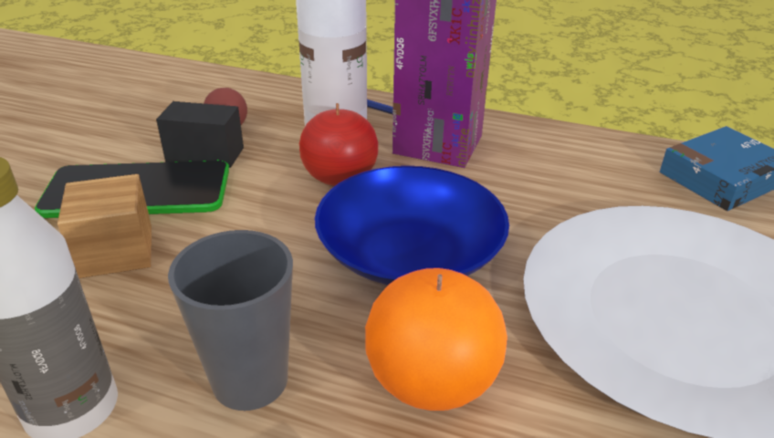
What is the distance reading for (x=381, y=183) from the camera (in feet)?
1.793

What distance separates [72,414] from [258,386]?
0.101 meters

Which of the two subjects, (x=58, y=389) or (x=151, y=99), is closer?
(x=58, y=389)

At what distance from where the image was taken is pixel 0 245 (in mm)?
302

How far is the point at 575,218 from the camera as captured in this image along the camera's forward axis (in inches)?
20.57

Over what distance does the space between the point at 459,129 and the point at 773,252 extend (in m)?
0.264

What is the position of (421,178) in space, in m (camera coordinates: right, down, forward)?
(0.028, -0.034, 0.550)

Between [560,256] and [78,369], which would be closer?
[78,369]

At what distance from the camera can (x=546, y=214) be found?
1.814 ft

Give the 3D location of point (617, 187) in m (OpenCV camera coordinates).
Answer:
(0.204, -0.028, 0.588)

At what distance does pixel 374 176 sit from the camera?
544 millimetres

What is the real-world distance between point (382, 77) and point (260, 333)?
2.111 meters

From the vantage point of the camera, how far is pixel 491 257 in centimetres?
45.6

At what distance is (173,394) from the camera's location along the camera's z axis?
39.9cm

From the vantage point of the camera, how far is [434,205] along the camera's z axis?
544mm

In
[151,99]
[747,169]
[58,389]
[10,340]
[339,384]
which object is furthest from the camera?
[151,99]

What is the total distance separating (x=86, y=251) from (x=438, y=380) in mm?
276
